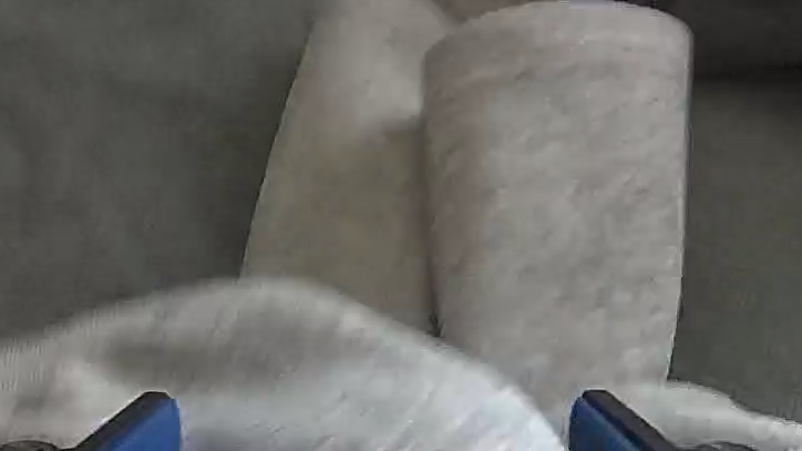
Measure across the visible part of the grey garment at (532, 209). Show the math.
Physical size: about 6.9 cm
Edges: (430, 209), (682, 209)
Size in pixels = 682 - 430 = 252 px
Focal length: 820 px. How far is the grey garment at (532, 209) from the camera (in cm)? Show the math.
Depth = focal length * physical size / size in pixels = 820 * 6.9 / 252 = 22.5 cm
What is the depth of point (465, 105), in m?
0.231
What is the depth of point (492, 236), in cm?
20.7
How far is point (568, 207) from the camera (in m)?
0.205
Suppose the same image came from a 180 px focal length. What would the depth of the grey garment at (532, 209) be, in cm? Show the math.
Depth = focal length * physical size / size in pixels = 180 * 6.9 / 252 = 4.9 cm
